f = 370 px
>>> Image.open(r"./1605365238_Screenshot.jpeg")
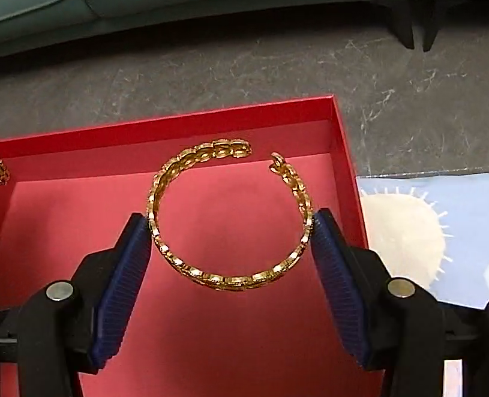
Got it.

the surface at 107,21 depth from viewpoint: 68.6 cm.
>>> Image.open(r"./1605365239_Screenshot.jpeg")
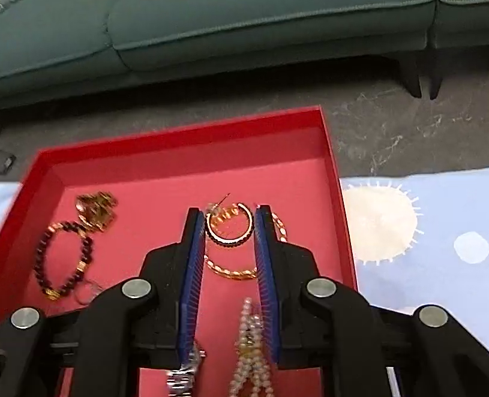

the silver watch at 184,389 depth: 18.1 cm.
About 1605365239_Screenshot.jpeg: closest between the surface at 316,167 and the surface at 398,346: The surface at 398,346.
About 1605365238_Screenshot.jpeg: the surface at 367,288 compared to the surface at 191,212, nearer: The surface at 367,288.
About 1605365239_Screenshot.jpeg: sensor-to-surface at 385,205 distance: 23.7 cm.
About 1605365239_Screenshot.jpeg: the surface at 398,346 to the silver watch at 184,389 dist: 14.4 cm.
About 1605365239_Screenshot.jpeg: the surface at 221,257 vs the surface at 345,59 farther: The surface at 345,59.
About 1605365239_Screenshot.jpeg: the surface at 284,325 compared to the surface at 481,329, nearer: The surface at 284,325.
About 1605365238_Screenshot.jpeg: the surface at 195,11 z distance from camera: 64.5 cm.
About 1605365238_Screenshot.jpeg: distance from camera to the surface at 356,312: 8.0 cm.
